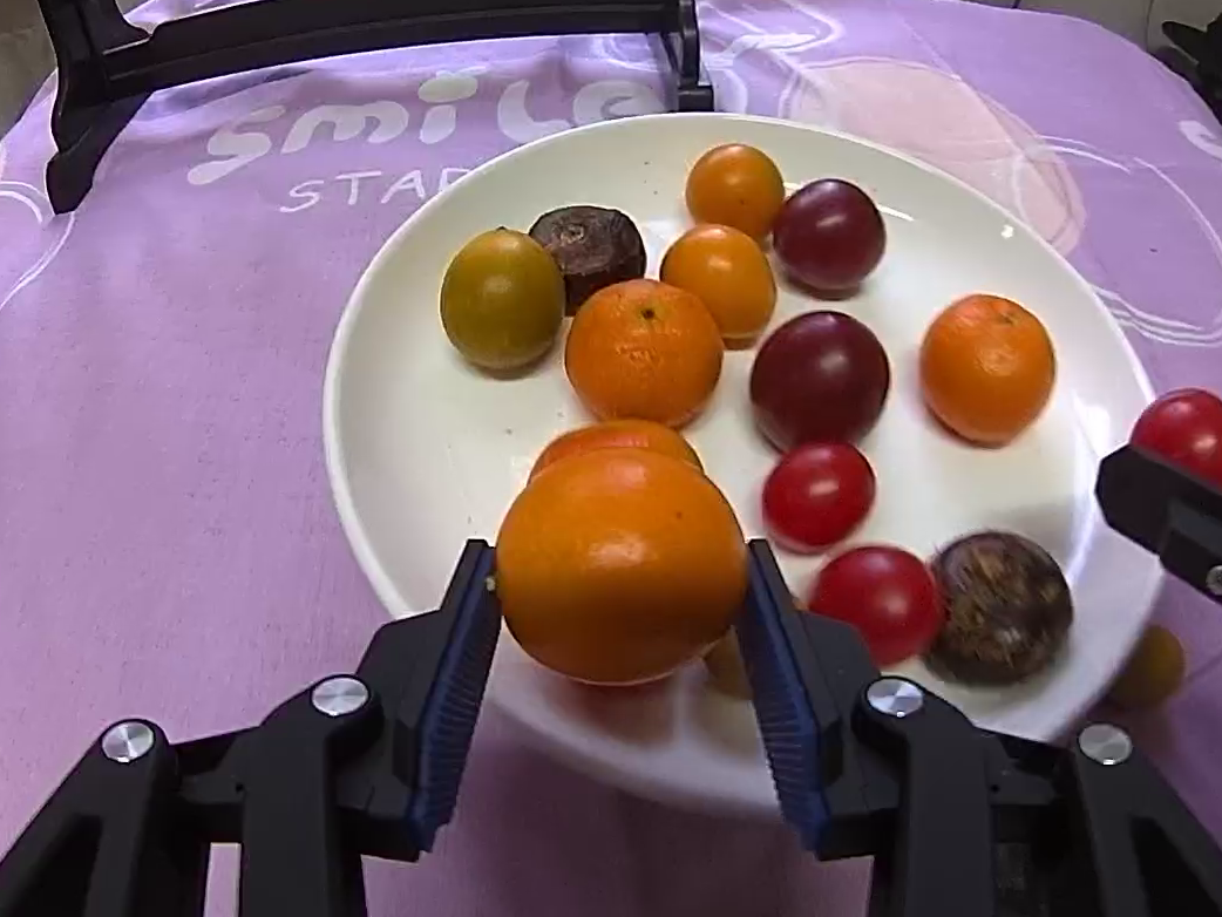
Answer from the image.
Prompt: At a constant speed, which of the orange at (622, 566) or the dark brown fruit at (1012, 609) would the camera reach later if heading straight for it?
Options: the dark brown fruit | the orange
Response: the dark brown fruit

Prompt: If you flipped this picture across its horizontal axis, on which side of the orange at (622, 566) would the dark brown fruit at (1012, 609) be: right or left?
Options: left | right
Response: right

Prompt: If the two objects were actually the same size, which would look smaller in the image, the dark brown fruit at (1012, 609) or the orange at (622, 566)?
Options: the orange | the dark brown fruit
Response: the dark brown fruit

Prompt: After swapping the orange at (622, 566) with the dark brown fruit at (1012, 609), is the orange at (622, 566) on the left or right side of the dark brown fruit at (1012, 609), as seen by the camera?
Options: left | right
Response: right

